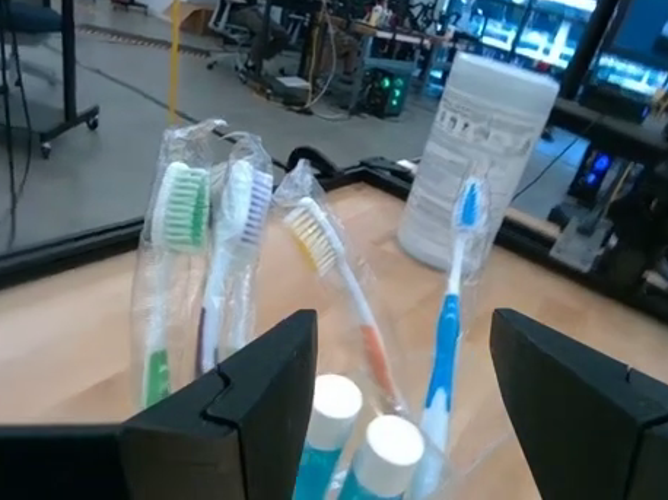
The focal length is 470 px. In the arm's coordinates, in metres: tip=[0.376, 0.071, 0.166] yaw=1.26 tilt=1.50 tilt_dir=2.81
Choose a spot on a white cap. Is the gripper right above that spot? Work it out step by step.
White cap: at (336, 397)
Spot straight below the gripper: below the image
Offset right in the image ≈ 0.000 m
Offset up in the image ≈ 0.048 m
Image right, in the arm's axes = (cos(yaw), sin(yaw)) = (cos(1.26), sin(1.26)) = (0.306, 0.952)
Image up, in the arm's axes = (-sin(yaw), cos(yaw)) = (-0.952, 0.306)
Move = offset right * image right + offset up * image up = 0.000 * (0.306, 0.952) + 0.048 * (-0.952, 0.306) = (-0.046, 0.015) m
Goal = tip + move = (0.376, 0.071) + (-0.046, 0.015) = (0.330, 0.086) m
Length of the move = sqrt((-0.046)^2 + 0.015^2) = 0.048 m
Lined up (within 0.02 m)? 0.048 >= 0.02, so no
